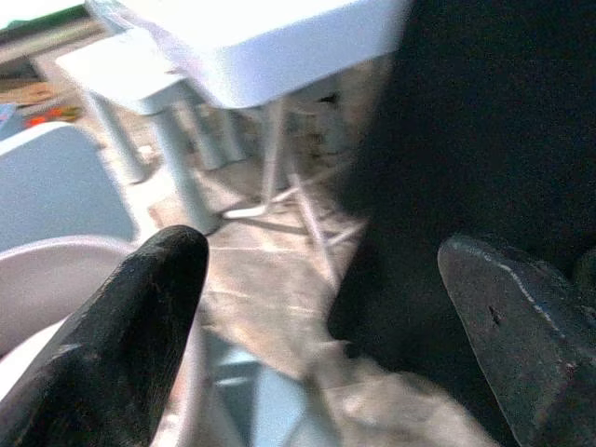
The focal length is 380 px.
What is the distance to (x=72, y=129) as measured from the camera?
429 mm

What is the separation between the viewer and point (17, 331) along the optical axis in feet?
1.24

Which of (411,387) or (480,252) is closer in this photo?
(480,252)

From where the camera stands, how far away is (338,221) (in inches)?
43.25

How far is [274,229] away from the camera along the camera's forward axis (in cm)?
110.3

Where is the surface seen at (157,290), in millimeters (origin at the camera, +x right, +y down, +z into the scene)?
(-27, 12, 71)

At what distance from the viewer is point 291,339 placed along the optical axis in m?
0.87

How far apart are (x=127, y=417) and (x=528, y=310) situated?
0.07 meters

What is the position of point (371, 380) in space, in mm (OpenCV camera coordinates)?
(155, 336, 804)

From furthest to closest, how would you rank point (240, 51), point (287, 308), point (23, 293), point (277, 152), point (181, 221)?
point (181, 221) → point (287, 308) → point (277, 152) → point (23, 293) → point (240, 51)

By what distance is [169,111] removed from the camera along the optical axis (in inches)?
35.11

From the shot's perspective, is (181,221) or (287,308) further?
(181,221)

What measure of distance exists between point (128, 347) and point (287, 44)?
0.21m

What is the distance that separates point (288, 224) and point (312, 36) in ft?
2.91

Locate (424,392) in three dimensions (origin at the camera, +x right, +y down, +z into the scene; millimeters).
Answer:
(262, 352, 780)

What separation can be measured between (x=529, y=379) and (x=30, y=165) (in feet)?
1.59

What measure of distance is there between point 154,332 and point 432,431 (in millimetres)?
824

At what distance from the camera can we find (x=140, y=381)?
6.4 cm

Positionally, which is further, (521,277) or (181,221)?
(181,221)

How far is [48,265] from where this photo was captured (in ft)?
1.20

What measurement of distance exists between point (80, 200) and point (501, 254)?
0.49 metres

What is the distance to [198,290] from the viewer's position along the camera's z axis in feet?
0.31

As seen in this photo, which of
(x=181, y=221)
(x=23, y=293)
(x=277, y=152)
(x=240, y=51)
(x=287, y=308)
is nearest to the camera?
(x=240, y=51)
